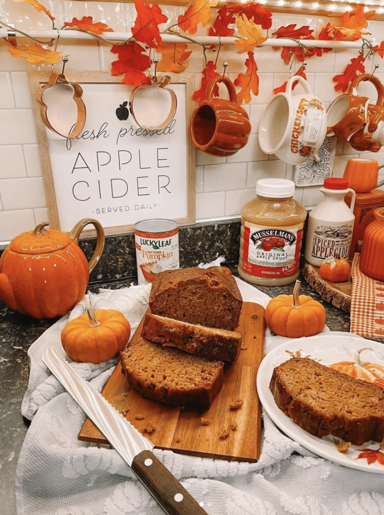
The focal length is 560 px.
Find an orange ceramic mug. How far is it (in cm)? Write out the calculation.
Location: (219, 122)
Endpoints: (219, 76), (219, 155)
Apparent span = 155 - 76 = 79 px
Actual span ≈ 13.0 cm
Depth = focal length * actual span / apparent span = 560 * 13.0 / 79 = 92.2 cm
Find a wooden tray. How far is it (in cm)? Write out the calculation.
Location: (218, 415)
Endpoints: (82, 440), (268, 385)
Apparent span = sqrt((268 - 82)^2 + (440 - 385)^2) = 194 px
Actual span ≈ 23.9 cm
Depth = focal length * actual span / apparent span = 560 * 23.9 / 194 = 69.0 cm
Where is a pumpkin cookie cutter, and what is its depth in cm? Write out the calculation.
Location: (75, 97)
Endpoints: (52, 67), (73, 138)
Apparent span = sqrt((73 - 52)^2 + (138 - 67)^2) = 74 px
Actual span ≈ 11.4 cm
Depth = focal length * actual span / apparent span = 560 * 11.4 / 74 = 86.3 cm
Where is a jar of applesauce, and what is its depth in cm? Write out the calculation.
Location: (271, 234)
Endpoints: (266, 284), (277, 178)
Apparent span = sqrt((277 - 266)^2 + (284 - 178)^2) = 107 px
Actual span ≈ 18.5 cm
Depth = focal length * actual span / apparent span = 560 * 18.5 / 107 = 96.8 cm
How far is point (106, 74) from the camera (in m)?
0.89
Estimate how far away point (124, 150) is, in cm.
94.7
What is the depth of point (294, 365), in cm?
72.4
